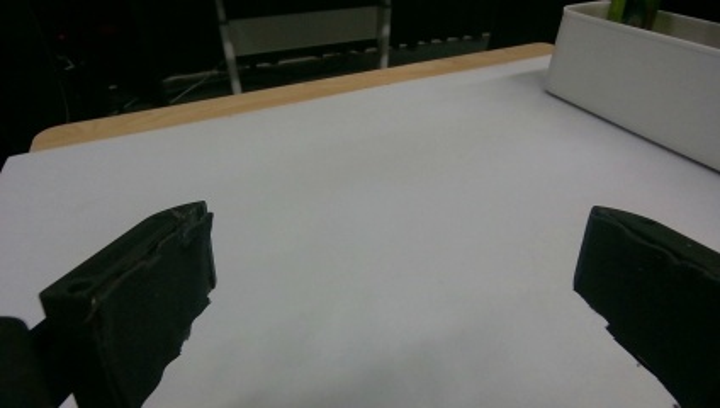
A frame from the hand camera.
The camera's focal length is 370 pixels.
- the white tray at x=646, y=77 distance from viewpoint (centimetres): 35.4
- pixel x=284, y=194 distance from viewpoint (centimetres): 30.0
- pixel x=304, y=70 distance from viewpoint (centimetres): 213.1
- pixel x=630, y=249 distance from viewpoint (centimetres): 7.4
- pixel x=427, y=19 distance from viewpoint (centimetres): 244.1
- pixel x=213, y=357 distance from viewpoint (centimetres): 19.6
